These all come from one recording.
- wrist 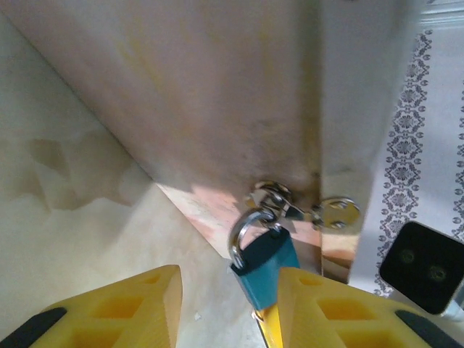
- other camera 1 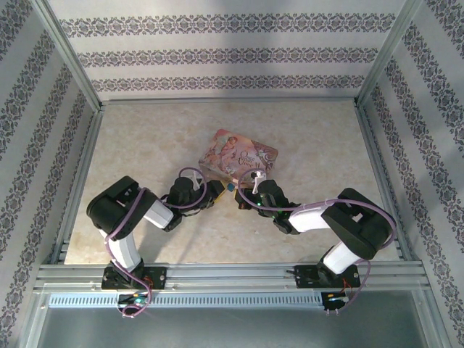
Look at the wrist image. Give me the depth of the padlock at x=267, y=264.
The padlock at x=267, y=264 sits about 9.3 cm away.
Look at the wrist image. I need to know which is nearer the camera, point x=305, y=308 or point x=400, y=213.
That's point x=305, y=308.
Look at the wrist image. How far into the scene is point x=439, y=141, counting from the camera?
61.7 cm from the camera.
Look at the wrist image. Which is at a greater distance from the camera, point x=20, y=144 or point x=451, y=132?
Point x=451, y=132 sits farther back.
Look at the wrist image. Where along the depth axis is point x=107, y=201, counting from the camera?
Its depth is about 10.1 cm.
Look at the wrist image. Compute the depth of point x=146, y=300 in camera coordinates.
Depth: 6.8 cm.
